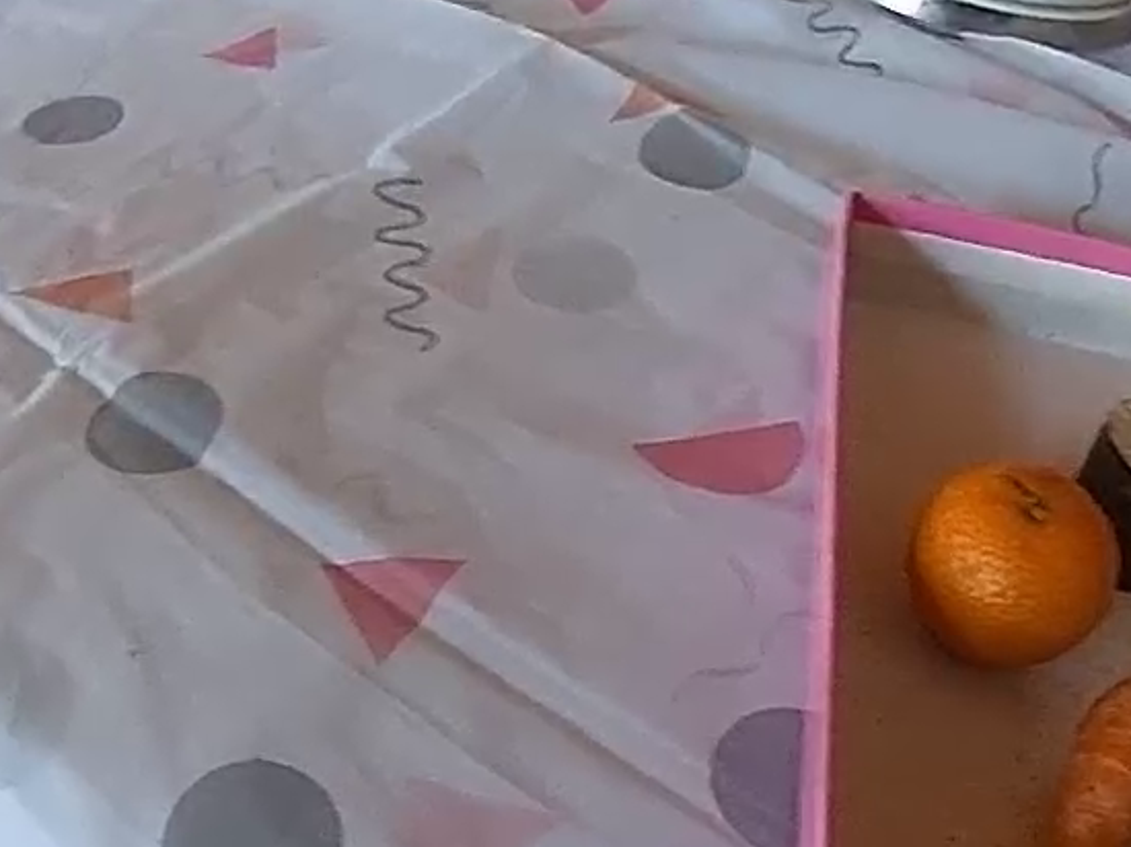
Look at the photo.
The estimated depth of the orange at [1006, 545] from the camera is 222 millimeters.
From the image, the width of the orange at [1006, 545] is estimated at 39 millimeters.
